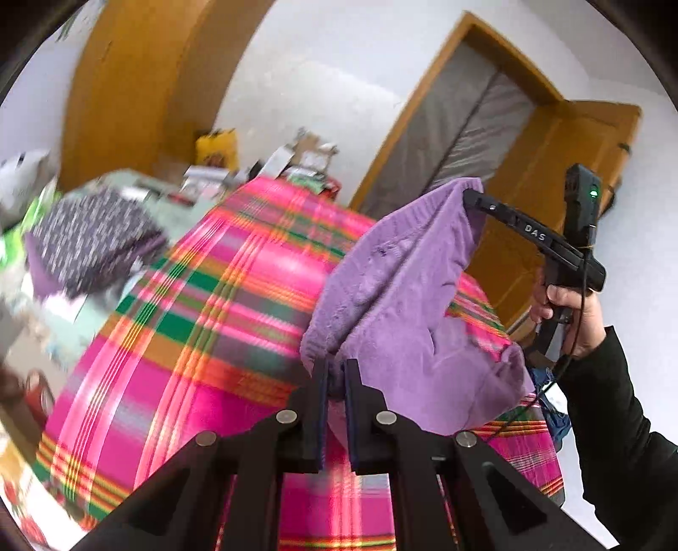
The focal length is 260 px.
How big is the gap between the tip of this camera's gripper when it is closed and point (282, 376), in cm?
13.6

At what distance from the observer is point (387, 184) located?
1621 mm

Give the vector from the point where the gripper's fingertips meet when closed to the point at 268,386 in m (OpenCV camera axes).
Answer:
(-0.064, 0.051, 0.102)

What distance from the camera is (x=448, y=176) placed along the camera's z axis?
1556 mm

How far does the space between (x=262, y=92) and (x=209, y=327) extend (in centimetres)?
141.7

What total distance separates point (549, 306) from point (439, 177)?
1668 mm

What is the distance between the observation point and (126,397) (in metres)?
0.153

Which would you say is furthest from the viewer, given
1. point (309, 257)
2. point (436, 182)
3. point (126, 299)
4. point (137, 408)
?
point (436, 182)

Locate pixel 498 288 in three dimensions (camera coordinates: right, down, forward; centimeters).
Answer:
(80.1, -4.4, 110.2)

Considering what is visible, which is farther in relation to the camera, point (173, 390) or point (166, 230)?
point (166, 230)

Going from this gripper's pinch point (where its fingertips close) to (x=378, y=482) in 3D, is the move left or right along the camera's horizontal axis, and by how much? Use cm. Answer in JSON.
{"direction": "right", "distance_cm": 4.1}

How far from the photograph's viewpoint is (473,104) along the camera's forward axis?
1.195 metres

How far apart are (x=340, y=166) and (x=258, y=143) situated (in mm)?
491

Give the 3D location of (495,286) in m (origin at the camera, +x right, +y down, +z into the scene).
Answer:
(0.796, -0.051, 1.127)

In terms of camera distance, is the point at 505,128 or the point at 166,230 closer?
the point at 166,230

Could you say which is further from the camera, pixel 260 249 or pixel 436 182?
pixel 436 182

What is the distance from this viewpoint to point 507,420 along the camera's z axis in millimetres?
346

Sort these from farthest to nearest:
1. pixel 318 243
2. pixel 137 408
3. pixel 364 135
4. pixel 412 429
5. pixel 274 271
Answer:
pixel 364 135
pixel 318 243
pixel 274 271
pixel 137 408
pixel 412 429

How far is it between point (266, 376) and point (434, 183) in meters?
1.778

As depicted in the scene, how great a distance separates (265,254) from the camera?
1.239 ft

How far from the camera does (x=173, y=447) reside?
0.487 feet

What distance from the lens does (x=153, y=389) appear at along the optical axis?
17.2cm

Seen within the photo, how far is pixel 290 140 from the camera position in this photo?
48.34 inches

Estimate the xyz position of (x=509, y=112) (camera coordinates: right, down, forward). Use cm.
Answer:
(121.9, -130.4, 117.1)

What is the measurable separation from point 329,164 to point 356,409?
57.10 inches

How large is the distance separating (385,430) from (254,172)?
148.6 cm

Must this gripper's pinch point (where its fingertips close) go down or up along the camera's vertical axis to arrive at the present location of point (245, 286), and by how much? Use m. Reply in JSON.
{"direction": "up", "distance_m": 0.048}
